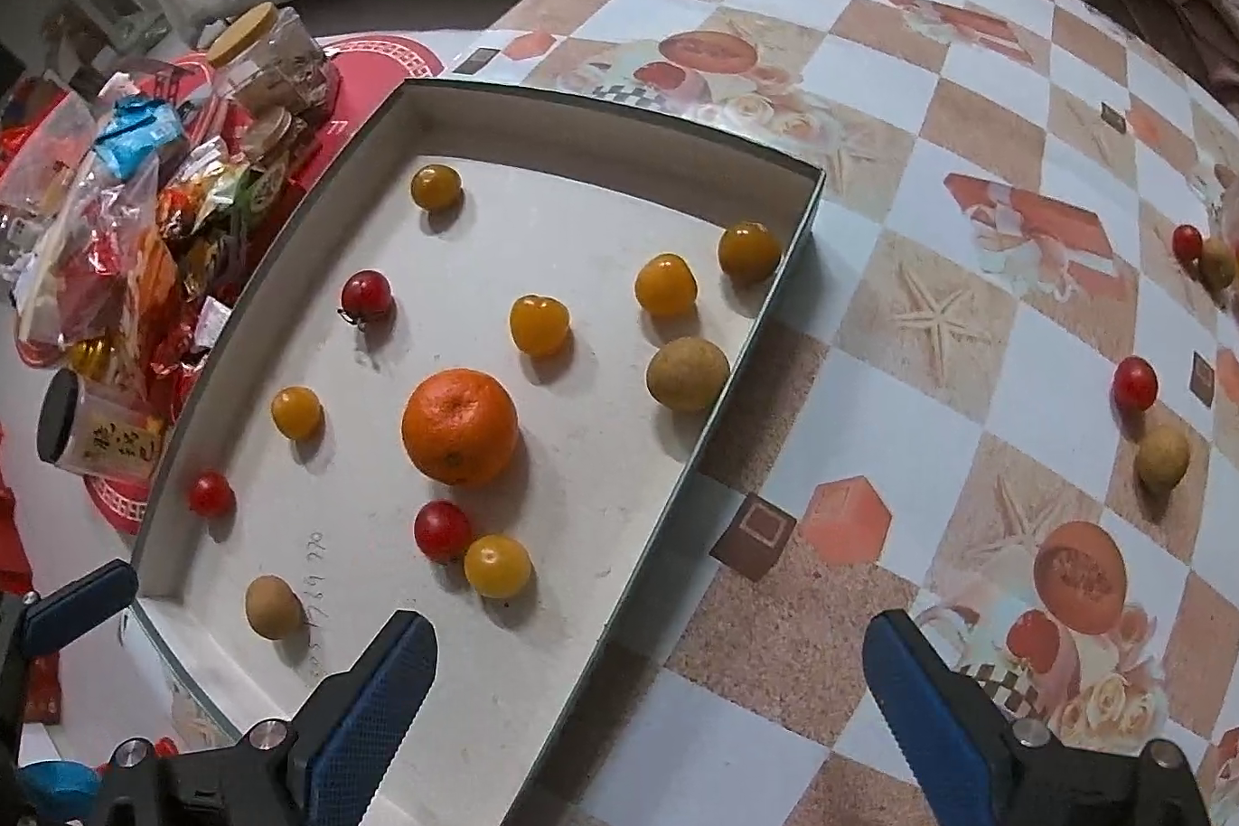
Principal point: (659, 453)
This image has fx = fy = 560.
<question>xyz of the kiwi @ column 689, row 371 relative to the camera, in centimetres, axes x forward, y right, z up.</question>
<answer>[17.1, 1.3, 2.9]</answer>
